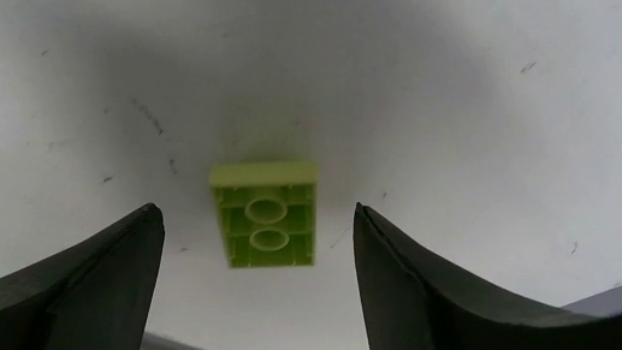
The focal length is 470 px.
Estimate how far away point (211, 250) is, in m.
0.206
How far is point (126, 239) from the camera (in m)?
0.113
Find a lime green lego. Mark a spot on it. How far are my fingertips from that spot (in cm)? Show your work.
Where the fingertips would meet: pixel (257, 213), depth ≈ 14.9 cm
Lime green lego: pixel (265, 199), depth ≈ 14.5 cm
Ahead = object depth − fingertip depth = 14.5 − 14.9 = -0.4 cm
Right of the fingertips ≈ 0.3 cm
Down from the fingertips ≈ -0.5 cm
Distance = √(ahead² + right² + down²) = √((-0.4)² + 0.3² + (-0.5)²) = 0.7 cm
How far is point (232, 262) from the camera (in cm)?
16.8
